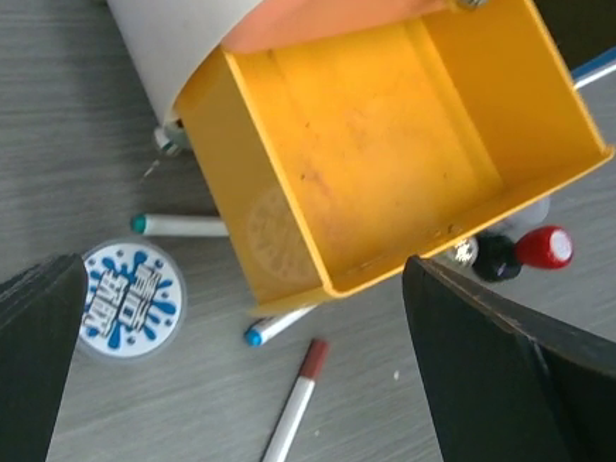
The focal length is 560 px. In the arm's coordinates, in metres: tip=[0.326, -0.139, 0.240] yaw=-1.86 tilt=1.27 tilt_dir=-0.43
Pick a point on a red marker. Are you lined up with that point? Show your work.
Red marker: pixel (287, 427)
Spot straight below the gripper: (123, 332)
Gap right in the image ≈ 0.126 m
Gap up in the image ≈ -0.048 m
Image right, in the arm's axes = (cos(yaw), sin(yaw)) = (cos(-1.86), sin(-1.86)) = (-0.285, -0.958)
Image up, in the arm's axes = (-sin(yaw), cos(yaw)) = (0.958, -0.285)
Move = gap right × image right + gap up × image up = 0.126 × (-0.285, -0.958) + (-0.048) × (0.958, -0.285) = (-0.082, -0.107) m
Target = tip + move = (0.326, -0.139) + (-0.082, -0.107) = (0.244, -0.246) m
Distance to move = √((-0.082)² + (-0.107)²) = 0.135 m
Lined up (within 0.02 m)? 0.135 ≥ 0.02, so no
